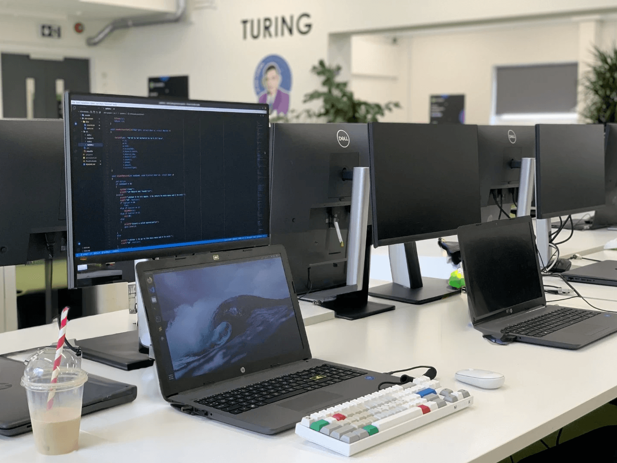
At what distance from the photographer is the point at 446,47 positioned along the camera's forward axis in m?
9.71

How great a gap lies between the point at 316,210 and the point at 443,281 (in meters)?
0.58

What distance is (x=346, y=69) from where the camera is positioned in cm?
727

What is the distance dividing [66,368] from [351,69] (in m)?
6.99

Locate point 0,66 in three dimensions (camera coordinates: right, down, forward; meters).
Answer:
(-3.48, -1.87, 7.99)

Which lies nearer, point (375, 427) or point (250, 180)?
point (375, 427)

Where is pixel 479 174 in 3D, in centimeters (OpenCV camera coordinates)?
(56, -19, 231)

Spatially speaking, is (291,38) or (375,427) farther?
(291,38)

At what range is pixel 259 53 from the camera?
784 centimetres

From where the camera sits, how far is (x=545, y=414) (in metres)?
1.14

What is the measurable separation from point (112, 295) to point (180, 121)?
80 cm

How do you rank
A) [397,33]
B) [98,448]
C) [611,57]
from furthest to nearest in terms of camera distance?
[397,33]
[611,57]
[98,448]

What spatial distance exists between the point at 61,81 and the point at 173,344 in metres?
8.13

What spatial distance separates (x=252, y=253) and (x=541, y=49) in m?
8.40

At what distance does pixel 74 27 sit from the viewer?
8577 millimetres

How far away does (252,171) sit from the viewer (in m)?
1.55

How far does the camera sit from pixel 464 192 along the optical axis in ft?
6.77

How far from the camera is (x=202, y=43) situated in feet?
27.2

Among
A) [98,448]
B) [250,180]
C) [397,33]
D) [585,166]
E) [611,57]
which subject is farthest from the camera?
[397,33]

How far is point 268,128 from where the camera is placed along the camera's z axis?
5.15 feet

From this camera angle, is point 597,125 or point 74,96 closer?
point 74,96

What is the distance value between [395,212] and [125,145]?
2.55 ft

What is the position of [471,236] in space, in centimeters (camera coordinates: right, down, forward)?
(38, 1, 167)
